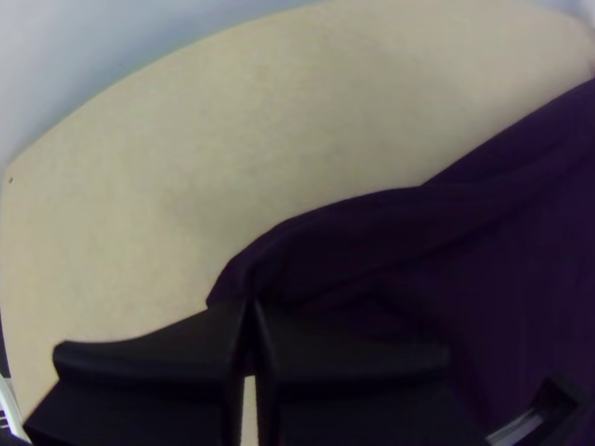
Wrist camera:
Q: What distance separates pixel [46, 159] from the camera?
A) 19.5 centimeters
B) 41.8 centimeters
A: A
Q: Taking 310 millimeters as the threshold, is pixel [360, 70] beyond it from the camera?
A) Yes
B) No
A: B
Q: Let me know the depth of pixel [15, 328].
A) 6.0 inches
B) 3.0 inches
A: A
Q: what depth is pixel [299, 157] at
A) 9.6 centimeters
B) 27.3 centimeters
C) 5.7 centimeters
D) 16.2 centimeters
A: D
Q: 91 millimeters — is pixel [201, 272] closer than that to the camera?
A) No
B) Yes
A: A
